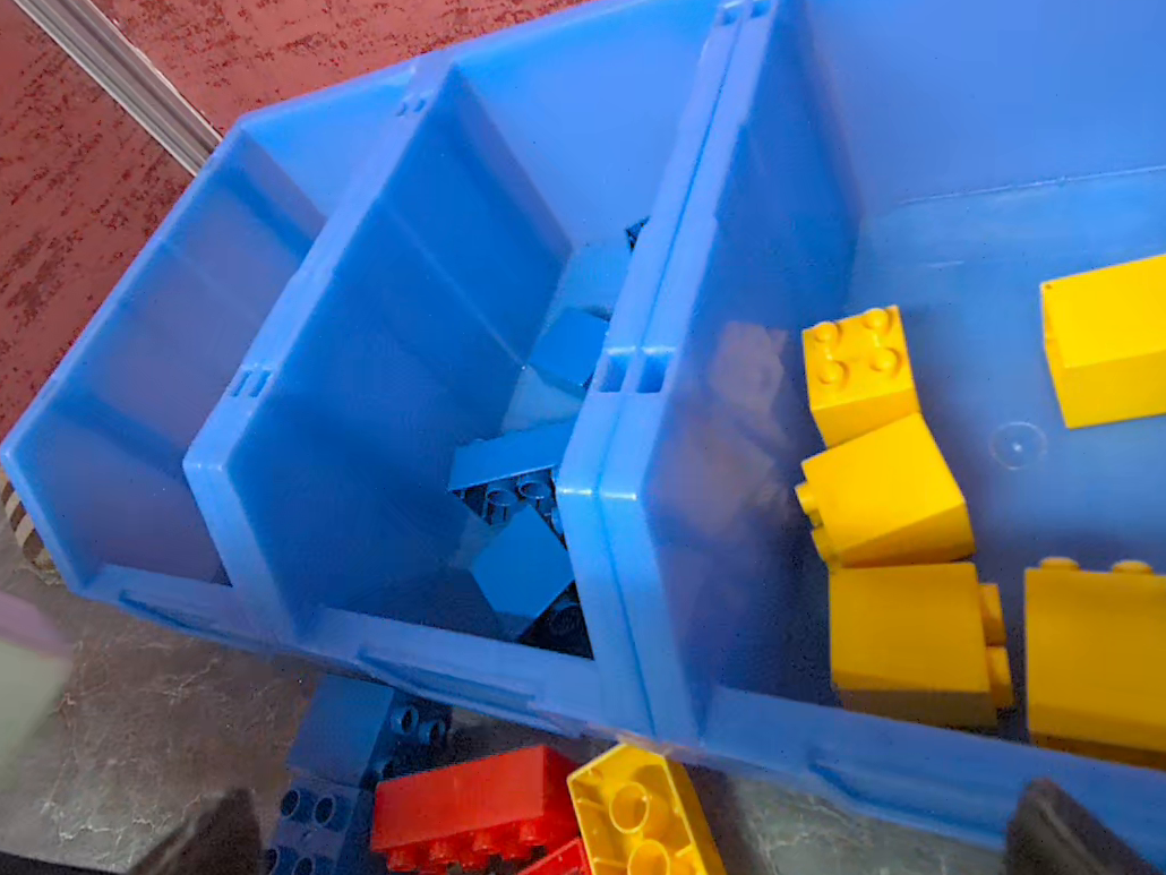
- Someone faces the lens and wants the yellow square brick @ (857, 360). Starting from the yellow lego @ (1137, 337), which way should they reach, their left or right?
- Right
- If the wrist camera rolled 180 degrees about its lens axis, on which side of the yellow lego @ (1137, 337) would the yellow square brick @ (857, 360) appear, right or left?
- Right
